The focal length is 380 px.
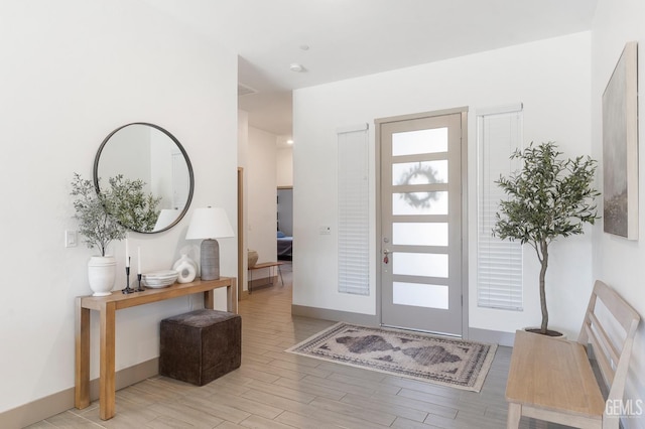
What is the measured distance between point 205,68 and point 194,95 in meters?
0.32

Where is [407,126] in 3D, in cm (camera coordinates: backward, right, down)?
(-439, 99, -102)

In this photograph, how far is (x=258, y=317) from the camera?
198 inches

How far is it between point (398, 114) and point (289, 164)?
6096mm

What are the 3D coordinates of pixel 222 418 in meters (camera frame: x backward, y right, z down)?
(-2.48, -0.65, 1.33)

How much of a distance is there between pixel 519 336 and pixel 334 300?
2.52 metres

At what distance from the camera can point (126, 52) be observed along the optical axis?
299cm

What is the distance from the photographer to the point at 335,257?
486cm

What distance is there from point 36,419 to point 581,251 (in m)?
4.49

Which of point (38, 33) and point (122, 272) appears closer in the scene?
point (38, 33)

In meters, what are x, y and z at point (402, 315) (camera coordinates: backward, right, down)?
(-4.41, 0.93, 1.18)

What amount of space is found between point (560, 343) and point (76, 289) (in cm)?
332

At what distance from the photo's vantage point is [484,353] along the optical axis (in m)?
3.60

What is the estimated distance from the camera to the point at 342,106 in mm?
4844

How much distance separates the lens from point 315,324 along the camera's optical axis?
15.4 ft

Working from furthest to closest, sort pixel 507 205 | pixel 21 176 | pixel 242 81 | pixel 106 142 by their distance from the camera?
pixel 242 81 > pixel 507 205 > pixel 106 142 > pixel 21 176

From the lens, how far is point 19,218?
2.35 m

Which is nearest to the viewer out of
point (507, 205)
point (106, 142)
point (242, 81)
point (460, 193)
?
point (106, 142)

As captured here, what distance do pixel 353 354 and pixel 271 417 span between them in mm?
1298

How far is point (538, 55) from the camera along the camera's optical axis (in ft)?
12.3

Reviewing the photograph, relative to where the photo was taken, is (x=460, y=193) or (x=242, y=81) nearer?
(x=460, y=193)

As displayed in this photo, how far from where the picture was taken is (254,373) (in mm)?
3205

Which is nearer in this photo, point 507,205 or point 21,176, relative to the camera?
point 21,176
